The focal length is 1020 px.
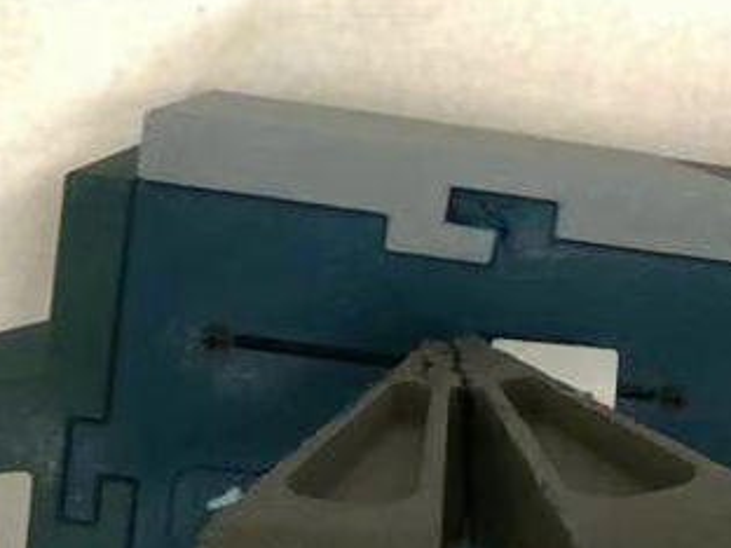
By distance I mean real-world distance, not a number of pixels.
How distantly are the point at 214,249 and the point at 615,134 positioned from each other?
0.120 metres

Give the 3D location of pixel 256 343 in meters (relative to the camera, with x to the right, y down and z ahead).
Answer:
(-0.016, 0.010, 0.152)

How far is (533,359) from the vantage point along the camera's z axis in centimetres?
15.2

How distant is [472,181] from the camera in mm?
149

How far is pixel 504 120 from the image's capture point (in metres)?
0.232

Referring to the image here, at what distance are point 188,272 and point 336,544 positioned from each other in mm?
76

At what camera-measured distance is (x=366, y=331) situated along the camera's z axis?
15.2 centimetres

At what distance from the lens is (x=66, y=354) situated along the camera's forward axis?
15.2 cm

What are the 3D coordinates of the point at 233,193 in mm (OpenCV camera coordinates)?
(-19, -12, 148)

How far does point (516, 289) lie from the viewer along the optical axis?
15.2 cm

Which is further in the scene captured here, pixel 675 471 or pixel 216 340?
pixel 216 340

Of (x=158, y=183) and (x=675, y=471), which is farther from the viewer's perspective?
(x=158, y=183)

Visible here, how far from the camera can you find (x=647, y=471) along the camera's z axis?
3.70 inches

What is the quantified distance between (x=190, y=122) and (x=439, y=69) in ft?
0.316

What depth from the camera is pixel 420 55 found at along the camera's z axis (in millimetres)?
229

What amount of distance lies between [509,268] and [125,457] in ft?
0.210

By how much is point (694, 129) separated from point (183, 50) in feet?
0.391

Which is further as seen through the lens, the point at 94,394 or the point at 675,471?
the point at 94,394

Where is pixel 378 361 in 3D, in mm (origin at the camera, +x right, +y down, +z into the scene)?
(2, 13, 153)

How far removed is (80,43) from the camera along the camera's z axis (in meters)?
0.226
